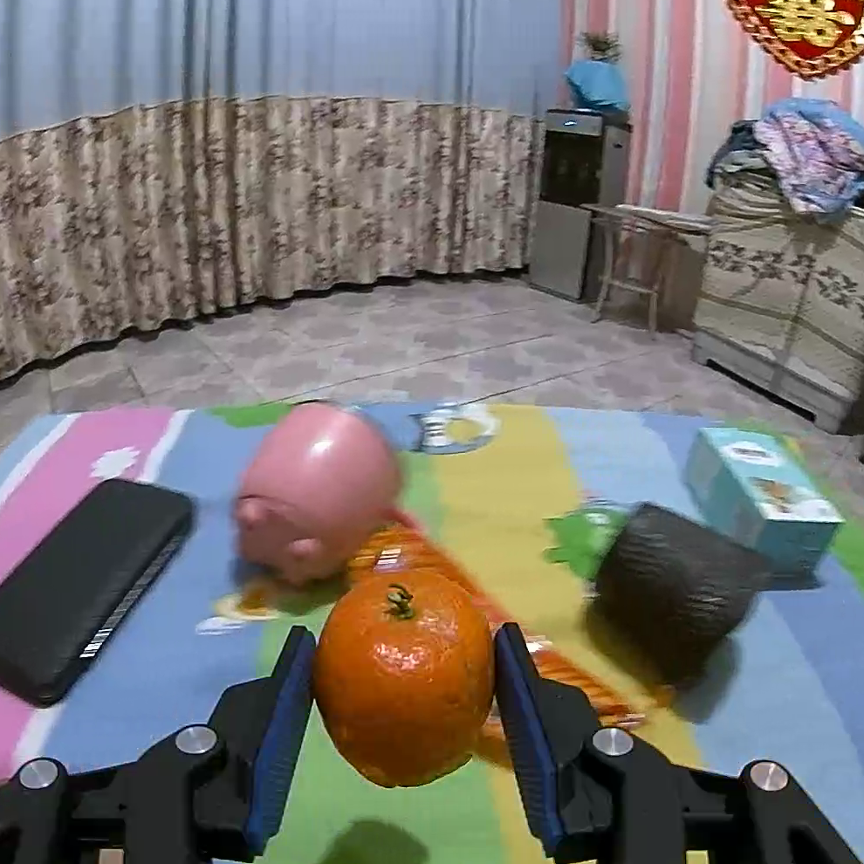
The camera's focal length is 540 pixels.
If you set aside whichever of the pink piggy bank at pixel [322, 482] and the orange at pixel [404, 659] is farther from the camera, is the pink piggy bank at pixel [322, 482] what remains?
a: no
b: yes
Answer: a
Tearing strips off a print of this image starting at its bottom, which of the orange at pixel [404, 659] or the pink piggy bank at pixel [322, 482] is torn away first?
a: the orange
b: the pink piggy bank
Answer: a
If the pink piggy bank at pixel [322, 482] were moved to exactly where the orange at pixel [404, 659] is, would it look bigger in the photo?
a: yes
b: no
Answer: a
